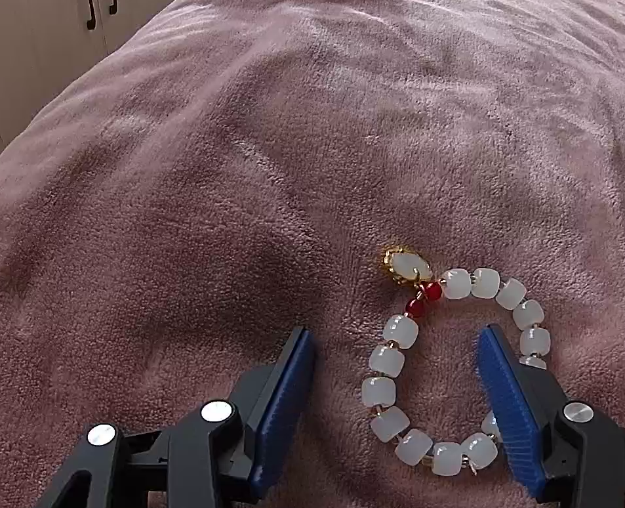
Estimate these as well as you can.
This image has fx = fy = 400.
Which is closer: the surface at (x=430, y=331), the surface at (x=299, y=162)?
the surface at (x=430, y=331)
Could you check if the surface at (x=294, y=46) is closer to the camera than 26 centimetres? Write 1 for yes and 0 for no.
1
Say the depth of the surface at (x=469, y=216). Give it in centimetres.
14.1 centimetres
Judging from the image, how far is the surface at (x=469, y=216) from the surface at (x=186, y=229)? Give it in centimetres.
10.1 centimetres
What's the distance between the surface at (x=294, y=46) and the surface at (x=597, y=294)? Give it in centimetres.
19.0 centimetres
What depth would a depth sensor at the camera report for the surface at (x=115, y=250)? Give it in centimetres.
12.6 centimetres
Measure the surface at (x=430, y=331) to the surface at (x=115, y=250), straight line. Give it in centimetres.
10.7 centimetres
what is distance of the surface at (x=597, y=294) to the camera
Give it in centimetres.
12.1 centimetres
